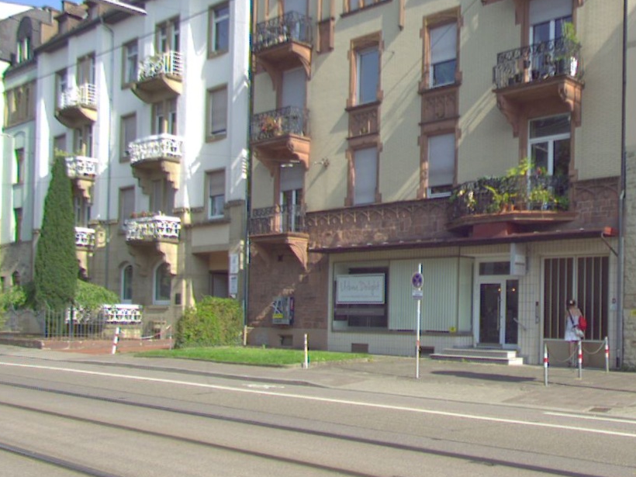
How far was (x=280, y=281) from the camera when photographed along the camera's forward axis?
99.4 feet

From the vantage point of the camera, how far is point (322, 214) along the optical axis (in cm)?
2860

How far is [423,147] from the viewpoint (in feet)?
83.1

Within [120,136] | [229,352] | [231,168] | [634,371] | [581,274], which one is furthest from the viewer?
[120,136]

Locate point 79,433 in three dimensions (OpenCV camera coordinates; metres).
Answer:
(-2.80, 2.26, 9.59)

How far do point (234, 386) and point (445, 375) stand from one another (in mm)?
5295

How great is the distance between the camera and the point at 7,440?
30.1 ft

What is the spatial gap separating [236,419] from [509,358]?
492 inches

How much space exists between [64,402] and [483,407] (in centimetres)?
735

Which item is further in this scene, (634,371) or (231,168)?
(231,168)

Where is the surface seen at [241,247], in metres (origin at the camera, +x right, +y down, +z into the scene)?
(-2.98, 0.41, 32.08)

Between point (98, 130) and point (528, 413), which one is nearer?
point (528, 413)

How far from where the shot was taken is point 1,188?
5095 centimetres

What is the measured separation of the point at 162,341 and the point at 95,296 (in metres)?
3.33

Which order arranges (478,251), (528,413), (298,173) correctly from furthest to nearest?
(298,173) → (478,251) → (528,413)

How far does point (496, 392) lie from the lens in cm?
1594

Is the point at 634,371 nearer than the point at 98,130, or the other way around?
the point at 634,371

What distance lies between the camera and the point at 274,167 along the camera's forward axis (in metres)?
31.1

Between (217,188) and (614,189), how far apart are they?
18.8 metres

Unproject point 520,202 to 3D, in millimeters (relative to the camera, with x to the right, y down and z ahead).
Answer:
(5924, -1053, 22234)

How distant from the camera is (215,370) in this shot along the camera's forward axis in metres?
22.1

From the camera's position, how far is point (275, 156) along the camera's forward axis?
31.1 m

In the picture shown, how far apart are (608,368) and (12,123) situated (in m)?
41.8
